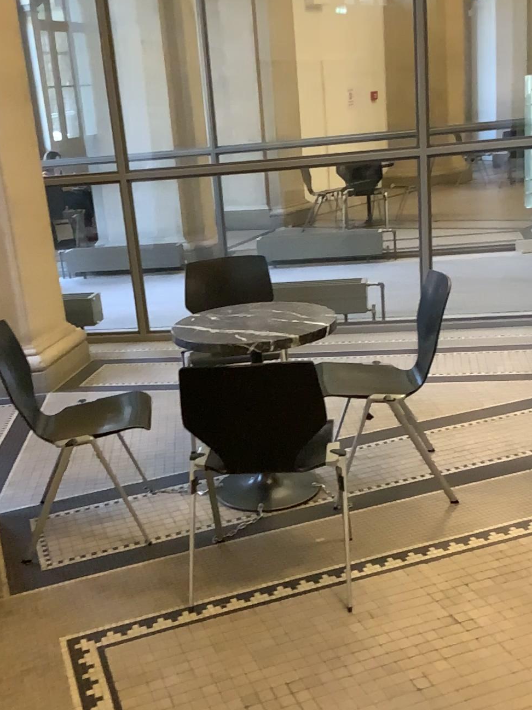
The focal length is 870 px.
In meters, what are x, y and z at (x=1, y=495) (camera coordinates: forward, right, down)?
(3.79, -1.16, 0.62)

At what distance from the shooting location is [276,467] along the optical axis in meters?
2.67

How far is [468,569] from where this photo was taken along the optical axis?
113 inches

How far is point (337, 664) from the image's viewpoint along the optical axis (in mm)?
2429

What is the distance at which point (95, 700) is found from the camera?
233cm

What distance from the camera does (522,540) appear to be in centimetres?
301

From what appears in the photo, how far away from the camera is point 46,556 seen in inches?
125

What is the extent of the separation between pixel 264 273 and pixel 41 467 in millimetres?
1440

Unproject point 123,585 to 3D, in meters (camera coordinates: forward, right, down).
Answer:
(2.93, -0.48, 0.78)

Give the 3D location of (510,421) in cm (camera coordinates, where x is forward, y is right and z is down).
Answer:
(409, 113, 31)

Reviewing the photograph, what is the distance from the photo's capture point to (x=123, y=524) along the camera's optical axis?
3374mm

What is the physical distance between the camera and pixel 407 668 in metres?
2.39

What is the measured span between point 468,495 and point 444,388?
1.26 metres

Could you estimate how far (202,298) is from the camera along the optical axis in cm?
427
